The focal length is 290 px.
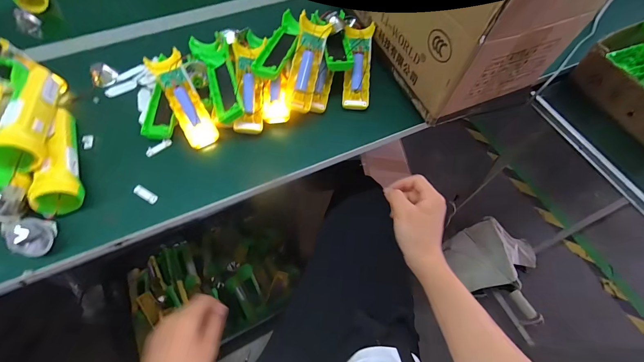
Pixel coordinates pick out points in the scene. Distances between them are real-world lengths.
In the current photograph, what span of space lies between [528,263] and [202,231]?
3.892 ft

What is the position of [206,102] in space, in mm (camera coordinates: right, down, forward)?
(-183, -124, 463)

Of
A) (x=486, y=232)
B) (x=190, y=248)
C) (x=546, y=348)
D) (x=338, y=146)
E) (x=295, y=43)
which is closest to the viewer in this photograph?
(x=295, y=43)

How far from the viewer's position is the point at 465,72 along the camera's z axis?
370 mm

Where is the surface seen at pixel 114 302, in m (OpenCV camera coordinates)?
(-0.740, 0.434, 1.045)

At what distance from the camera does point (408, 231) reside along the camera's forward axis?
1.214 feet

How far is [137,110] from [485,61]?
0.517m

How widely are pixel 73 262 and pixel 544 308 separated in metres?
1.631

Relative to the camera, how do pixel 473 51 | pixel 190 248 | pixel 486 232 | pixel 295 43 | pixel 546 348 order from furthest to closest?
pixel 546 348 → pixel 190 248 → pixel 486 232 → pixel 295 43 → pixel 473 51

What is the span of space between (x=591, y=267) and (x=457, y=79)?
4.183ft

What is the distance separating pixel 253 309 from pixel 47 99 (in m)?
0.784

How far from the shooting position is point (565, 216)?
1409mm

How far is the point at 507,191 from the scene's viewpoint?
53.37 inches

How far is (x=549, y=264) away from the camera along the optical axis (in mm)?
1277

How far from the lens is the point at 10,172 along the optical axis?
0.362 m

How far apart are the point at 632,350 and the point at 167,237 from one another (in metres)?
1.701

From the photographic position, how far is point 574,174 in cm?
134.9

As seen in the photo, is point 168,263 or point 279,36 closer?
point 279,36

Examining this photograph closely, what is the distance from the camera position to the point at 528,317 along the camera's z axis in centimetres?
94.4

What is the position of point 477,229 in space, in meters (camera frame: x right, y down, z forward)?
(0.546, 0.171, 1.026)

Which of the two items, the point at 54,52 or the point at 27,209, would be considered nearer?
the point at 27,209

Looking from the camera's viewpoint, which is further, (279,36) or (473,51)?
(279,36)

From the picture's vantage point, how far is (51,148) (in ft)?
1.293
